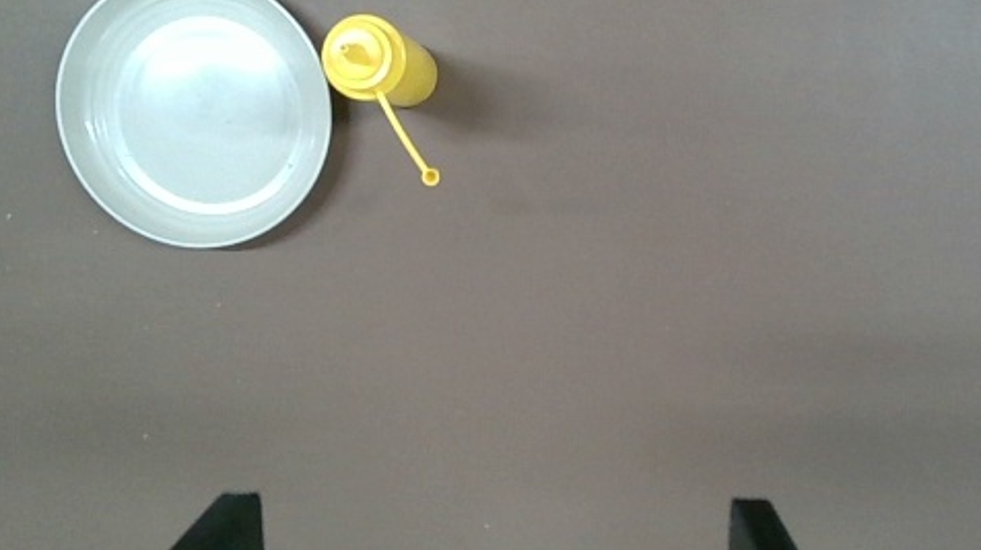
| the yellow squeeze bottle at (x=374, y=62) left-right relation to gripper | Left |
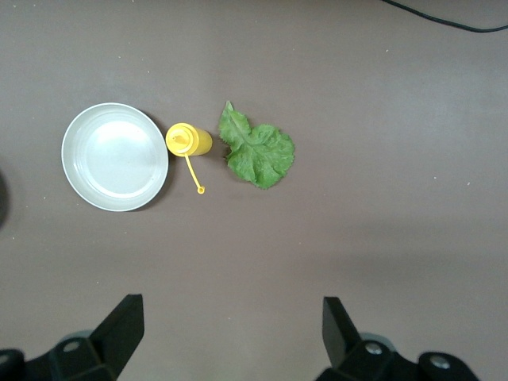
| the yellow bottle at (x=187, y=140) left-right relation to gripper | Left |
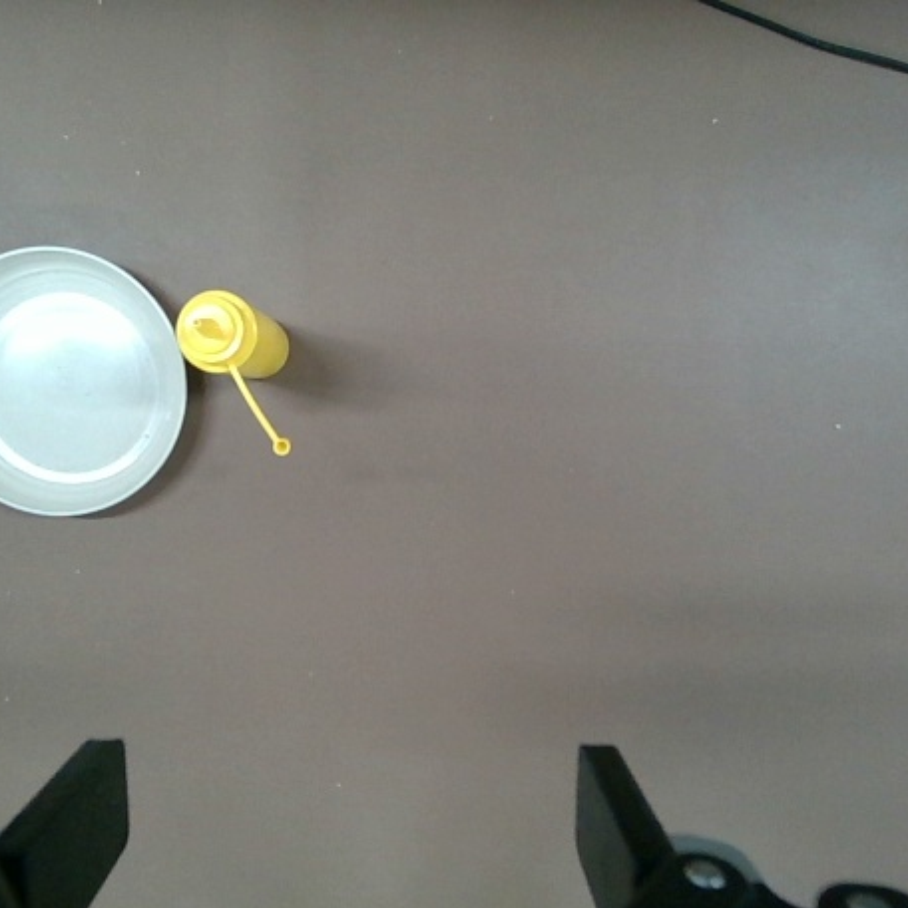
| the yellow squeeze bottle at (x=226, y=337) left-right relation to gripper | Left |
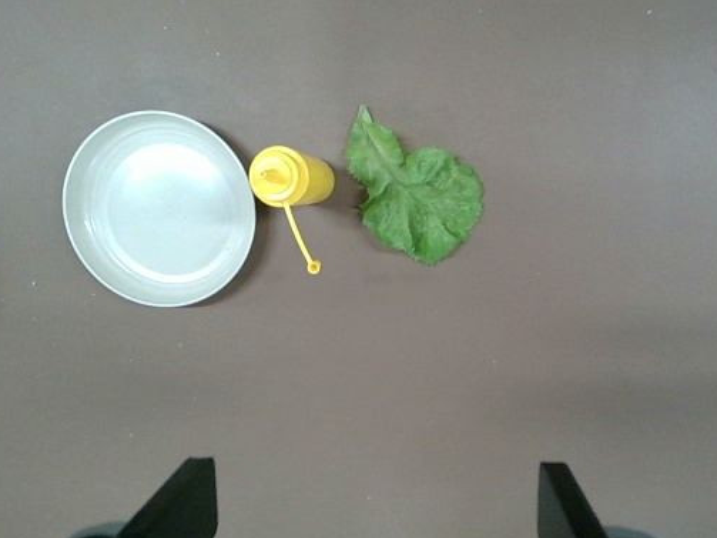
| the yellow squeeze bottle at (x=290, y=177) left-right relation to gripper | Left |
